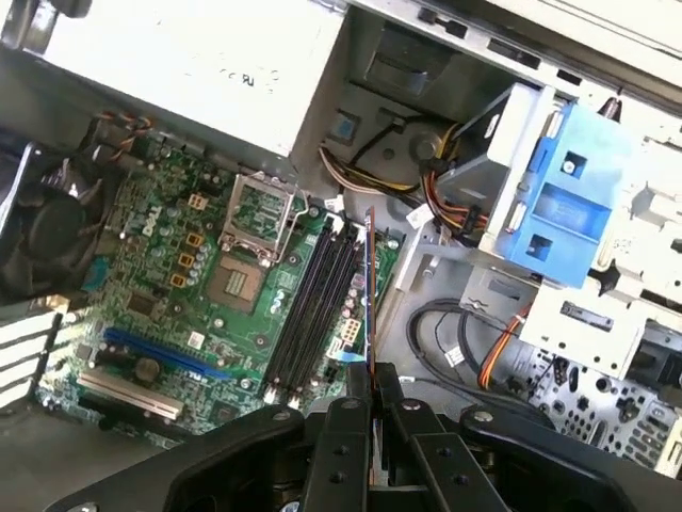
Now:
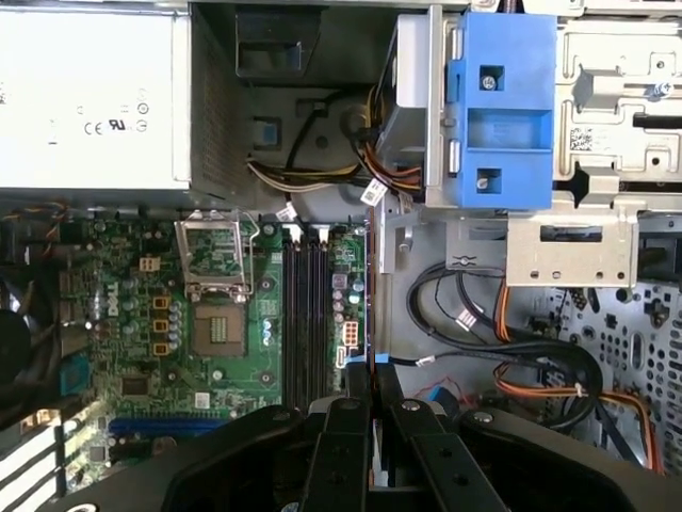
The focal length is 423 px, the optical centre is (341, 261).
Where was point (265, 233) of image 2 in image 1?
[310, 214]
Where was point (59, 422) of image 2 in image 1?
[63, 311]
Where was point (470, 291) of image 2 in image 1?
[467, 333]
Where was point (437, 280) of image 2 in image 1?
[444, 312]
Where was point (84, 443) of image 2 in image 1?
[76, 338]
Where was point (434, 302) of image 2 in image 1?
[432, 330]
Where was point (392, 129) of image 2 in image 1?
[467, 171]
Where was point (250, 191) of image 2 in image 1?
[311, 172]
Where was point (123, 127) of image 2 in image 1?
[252, 84]
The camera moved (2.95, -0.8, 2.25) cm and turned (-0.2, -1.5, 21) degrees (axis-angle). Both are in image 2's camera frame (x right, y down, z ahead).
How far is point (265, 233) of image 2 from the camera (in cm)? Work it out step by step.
In image 1: (310, 214)
Lens distortion: small
Without the rotation = (310, 214) rotated by (0.2, 1.5, -21) degrees = (306, 225)
Shift in x = 306 - 265 = 41 px
Pixels from centre = 306 - 341 = -35 px
Depth = (focal length * move right - pixels from centre * move ahead) / shift = (423 * 2.95 - (-35) * 2.25) / 41 = (1247.85 - (-78.75)) / 41 = 1326.6 / 41 = 32.4 cm
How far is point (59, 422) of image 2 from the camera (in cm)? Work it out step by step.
In image 1: (63, 311)
Lens distortion: small
Without the rotation = (63, 311) rotated by (0.2, 1.5, -21) degrees = (114, 401)
Shift in x = 114 - 59 = 55 px
Pixels from centre = 114 - 341 = -227 px
Depth = (focal length * move right - pixels from centre * move ahead) / shift = (423 * 2.95 - (-227) * 2.25) / 55 = (1247.85 - (-510.75)) / 55 = 1758.6 / 55 = 32.0 cm
